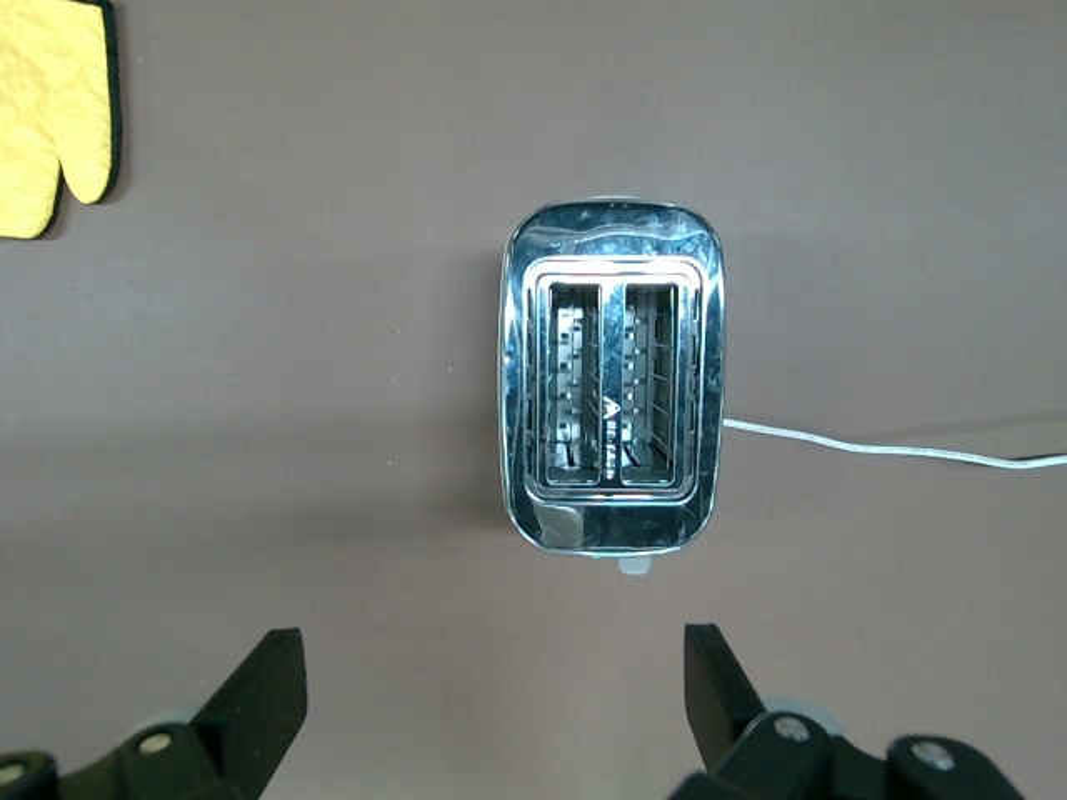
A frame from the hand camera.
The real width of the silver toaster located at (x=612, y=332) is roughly 15.3 cm.
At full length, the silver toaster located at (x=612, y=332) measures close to 24.7 cm.
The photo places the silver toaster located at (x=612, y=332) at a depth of 44.0 cm.
